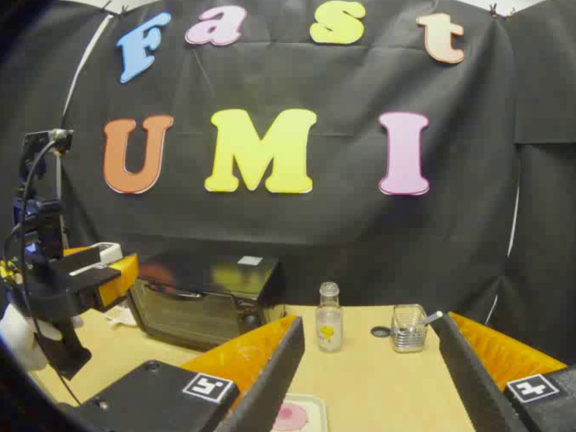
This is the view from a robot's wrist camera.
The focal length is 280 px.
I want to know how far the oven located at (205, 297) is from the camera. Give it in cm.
49.4 centimetres.
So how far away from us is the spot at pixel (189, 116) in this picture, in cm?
83.5 centimetres.
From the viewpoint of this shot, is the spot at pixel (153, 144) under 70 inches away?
Yep.
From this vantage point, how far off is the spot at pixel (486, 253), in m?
0.781 metres.
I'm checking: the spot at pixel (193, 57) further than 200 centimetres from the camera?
Nope.
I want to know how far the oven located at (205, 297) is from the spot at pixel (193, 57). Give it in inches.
35.0 inches.
